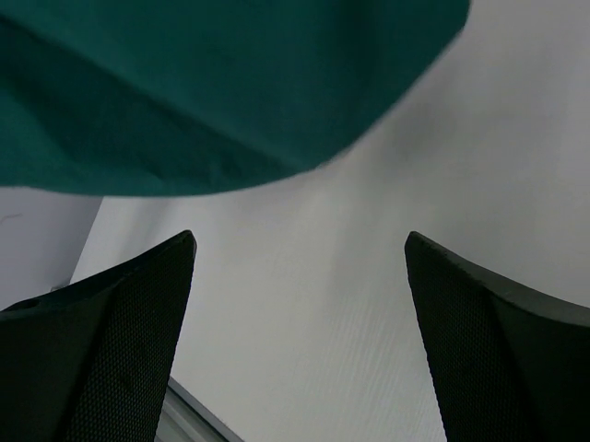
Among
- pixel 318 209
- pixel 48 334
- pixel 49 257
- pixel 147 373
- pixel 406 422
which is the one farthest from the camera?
pixel 49 257

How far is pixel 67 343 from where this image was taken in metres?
0.073

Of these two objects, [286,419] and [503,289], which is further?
[286,419]

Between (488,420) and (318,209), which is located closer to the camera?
(488,420)

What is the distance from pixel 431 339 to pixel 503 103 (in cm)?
31.0

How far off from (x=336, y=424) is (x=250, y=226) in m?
0.251

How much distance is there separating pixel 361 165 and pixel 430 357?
30.7 cm

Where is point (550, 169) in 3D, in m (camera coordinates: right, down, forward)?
(0.211, -0.038, 0.299)

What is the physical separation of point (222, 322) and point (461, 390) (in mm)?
379

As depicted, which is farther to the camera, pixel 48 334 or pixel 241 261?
pixel 241 261

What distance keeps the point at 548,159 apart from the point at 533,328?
0.970 ft

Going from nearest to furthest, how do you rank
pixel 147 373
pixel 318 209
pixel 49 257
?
pixel 147 373
pixel 318 209
pixel 49 257

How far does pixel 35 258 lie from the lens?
712 mm

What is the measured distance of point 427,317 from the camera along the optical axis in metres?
0.124

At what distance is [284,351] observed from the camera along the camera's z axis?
0.378 m

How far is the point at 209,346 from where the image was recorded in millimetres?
441

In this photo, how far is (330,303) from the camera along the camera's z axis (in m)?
0.365

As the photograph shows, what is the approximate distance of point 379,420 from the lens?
0.302m

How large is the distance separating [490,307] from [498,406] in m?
0.022

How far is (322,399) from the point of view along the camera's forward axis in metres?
0.336

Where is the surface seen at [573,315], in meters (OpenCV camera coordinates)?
(0.055, 0.020, 0.071)

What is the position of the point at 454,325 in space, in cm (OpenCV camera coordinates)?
(4.5, 3.2, 10.3)

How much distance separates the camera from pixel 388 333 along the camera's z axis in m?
0.322
